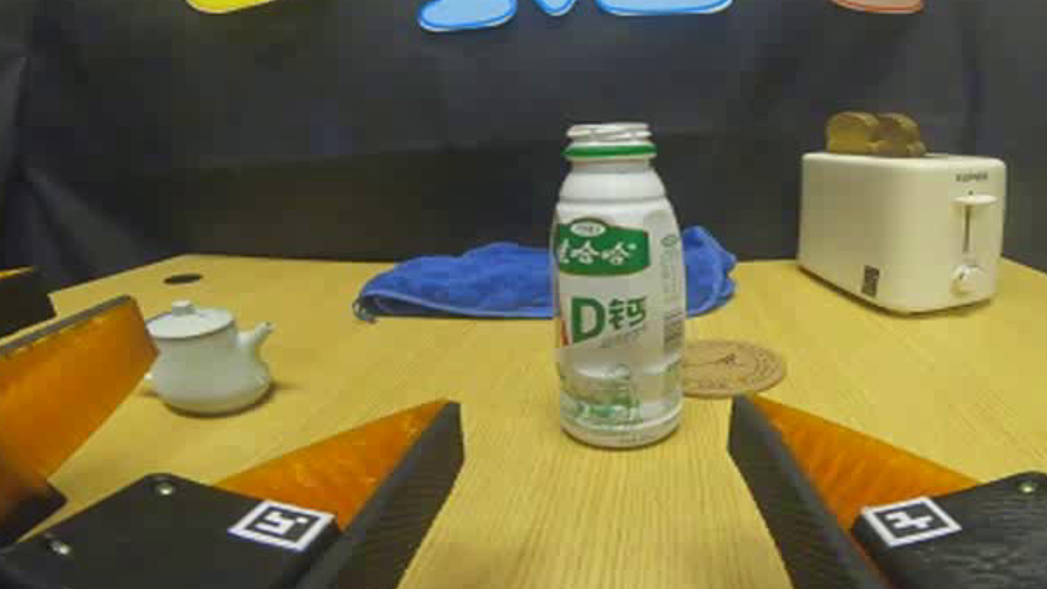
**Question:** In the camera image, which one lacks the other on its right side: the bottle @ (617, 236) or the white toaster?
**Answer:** the white toaster

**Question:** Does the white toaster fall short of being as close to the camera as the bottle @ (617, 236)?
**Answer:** yes

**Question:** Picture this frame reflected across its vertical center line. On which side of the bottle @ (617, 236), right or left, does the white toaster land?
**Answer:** left

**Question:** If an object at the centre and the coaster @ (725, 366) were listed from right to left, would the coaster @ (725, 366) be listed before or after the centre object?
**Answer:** before

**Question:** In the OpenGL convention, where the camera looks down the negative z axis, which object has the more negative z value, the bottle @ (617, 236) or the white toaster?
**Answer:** the white toaster

